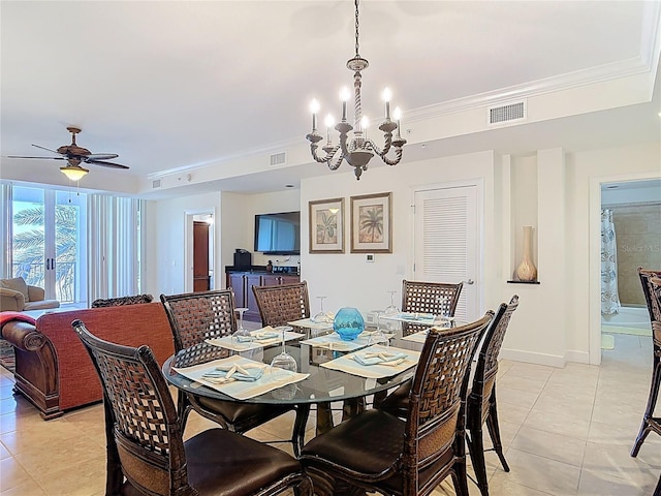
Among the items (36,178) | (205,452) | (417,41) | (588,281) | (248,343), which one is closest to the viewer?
(205,452)

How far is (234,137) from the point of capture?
5.30 m

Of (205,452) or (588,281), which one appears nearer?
(205,452)

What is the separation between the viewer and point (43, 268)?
750 cm

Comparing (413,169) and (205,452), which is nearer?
(205,452)

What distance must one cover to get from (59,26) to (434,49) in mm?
2607

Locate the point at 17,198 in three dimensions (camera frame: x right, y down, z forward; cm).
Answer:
(-571, -89, 722)

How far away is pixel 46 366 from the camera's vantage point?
3.13 meters

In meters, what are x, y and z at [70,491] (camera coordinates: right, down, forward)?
(-1.43, 1.34, 2.19)

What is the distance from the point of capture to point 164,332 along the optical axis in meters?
3.70

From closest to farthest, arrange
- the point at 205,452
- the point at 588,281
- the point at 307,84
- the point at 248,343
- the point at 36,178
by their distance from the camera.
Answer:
the point at 205,452
the point at 248,343
the point at 307,84
the point at 588,281
the point at 36,178

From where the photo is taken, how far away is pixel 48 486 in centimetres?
223

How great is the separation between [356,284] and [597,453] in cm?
363

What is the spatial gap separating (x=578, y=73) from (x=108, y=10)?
11.7 ft

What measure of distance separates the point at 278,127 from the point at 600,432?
14.1ft

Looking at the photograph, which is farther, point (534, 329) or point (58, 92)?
point (534, 329)

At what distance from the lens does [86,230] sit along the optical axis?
8.00 metres

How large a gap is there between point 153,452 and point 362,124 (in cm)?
214

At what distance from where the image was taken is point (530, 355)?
464 cm

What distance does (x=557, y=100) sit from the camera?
3.53 m

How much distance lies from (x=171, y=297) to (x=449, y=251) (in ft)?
11.6

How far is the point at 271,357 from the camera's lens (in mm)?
2057

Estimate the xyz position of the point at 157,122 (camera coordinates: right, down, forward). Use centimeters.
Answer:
(-204, -148, 466)
